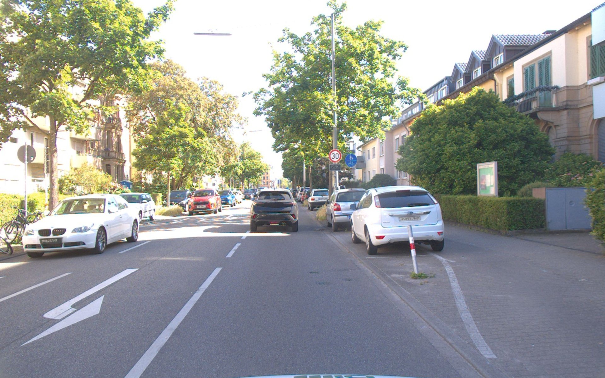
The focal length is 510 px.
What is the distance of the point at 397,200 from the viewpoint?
1129cm

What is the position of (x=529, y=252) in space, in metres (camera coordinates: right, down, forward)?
(4.55, 1.30, 10.42)

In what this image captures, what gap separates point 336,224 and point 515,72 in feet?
51.4

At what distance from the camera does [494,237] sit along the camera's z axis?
44.5 feet

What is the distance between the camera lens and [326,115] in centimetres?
2328

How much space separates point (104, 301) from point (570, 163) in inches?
691

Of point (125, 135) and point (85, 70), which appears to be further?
point (125, 135)

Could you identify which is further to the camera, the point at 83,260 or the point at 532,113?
the point at 532,113

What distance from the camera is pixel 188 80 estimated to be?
55.7 metres

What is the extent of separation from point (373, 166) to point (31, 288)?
223 feet

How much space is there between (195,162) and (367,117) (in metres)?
26.8

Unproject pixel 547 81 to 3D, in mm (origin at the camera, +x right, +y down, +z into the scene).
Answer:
(11591, -4821, 24559)

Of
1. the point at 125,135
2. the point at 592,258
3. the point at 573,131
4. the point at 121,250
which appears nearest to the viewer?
the point at 592,258

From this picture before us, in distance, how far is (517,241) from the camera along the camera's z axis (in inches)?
506

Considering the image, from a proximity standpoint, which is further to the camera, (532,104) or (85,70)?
(532,104)

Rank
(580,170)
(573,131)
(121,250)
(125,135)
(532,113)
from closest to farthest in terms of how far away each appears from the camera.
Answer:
(121,250) → (580,170) → (573,131) → (532,113) → (125,135)

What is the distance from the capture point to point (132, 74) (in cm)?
1799

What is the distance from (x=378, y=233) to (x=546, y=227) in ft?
18.8

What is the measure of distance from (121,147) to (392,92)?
153 ft

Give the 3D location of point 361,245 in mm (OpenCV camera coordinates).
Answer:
(1443, 1506, 13568)

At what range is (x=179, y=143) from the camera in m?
33.6

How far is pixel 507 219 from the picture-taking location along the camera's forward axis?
14467 mm

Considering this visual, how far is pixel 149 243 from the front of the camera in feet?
50.1
